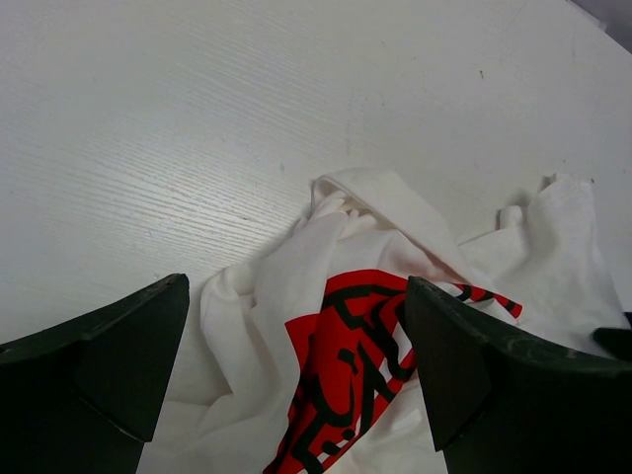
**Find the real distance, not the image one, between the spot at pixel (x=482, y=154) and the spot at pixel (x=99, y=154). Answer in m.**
0.351 m.

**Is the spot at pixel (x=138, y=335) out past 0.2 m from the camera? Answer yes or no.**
No.

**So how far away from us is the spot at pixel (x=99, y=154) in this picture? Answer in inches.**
10.1 in.

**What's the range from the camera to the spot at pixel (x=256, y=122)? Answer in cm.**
30.2 cm.

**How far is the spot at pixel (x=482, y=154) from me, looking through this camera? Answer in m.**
0.398 m.

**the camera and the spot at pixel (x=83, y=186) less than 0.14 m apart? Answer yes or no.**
No.

